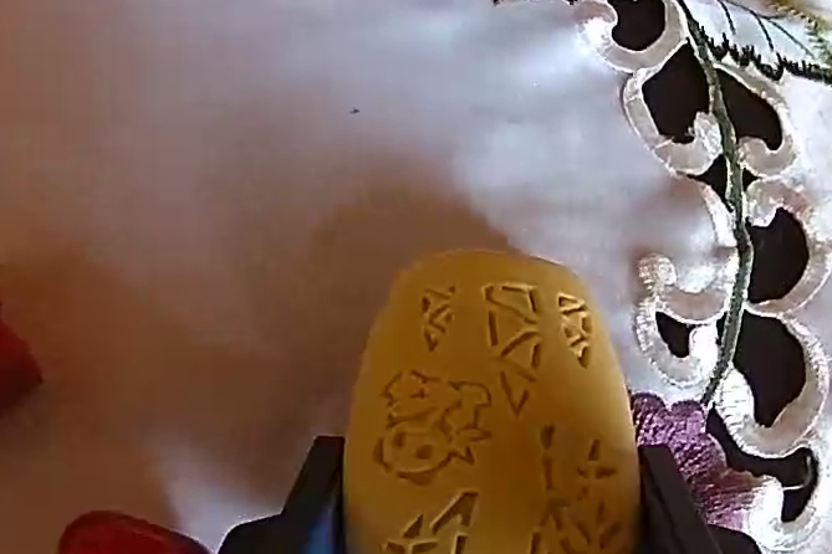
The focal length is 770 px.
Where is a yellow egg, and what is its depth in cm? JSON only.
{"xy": [490, 465], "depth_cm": 10.0}
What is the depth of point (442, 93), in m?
0.155
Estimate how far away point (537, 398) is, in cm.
10.6
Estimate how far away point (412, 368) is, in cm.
10.9
